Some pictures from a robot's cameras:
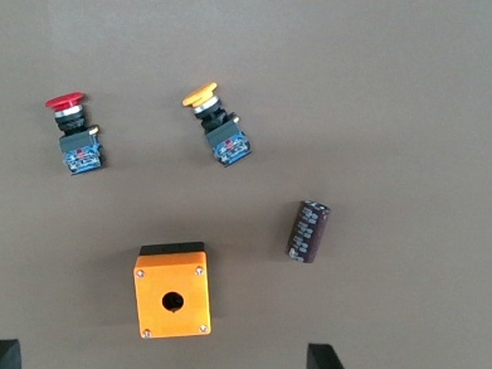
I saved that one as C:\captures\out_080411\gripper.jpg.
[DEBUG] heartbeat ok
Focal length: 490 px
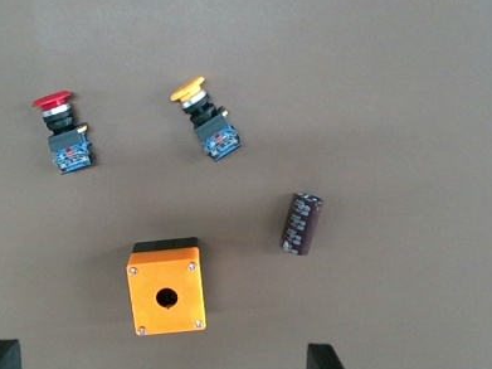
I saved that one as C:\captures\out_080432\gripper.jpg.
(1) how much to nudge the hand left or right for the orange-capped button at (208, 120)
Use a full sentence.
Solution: Seen from the wrist camera, the orange-capped button at (208, 120) is offset from the fingertips by 0.021 m right.
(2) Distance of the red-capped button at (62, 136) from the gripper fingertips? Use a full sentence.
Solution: The Euclidean distance from the gripper fingertips to the red-capped button at (62, 136) is 0.357 m.
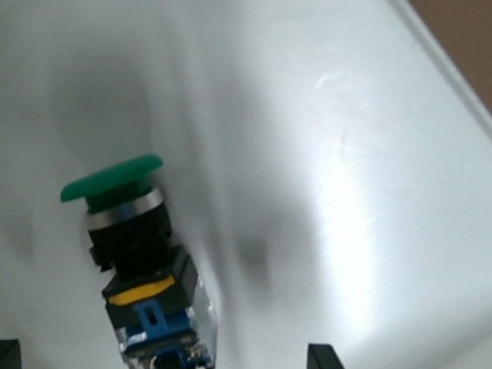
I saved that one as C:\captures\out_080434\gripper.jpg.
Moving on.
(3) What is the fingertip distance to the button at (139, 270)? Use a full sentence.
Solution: The gap from the gripper tips to the button at (139, 270) is around 0.031 m.
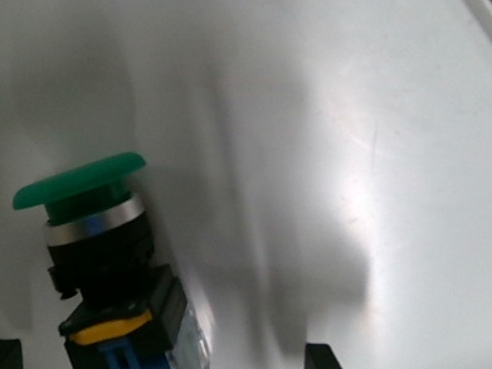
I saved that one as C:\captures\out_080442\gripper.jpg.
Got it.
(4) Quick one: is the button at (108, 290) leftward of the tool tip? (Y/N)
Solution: Y.
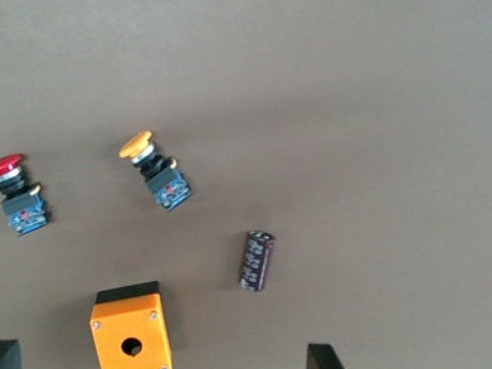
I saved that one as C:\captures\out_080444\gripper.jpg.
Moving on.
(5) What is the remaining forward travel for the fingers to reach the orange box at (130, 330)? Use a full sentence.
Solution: The forward distance from the fingertips along the approach axis to the orange box at (130, 330) is 0.322 m.
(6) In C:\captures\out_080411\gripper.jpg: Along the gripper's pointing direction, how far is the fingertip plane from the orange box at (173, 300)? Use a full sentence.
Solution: The orange box at (173, 300) lies ahead of the gripper tips, along the gripper axis, by 0.337 m.
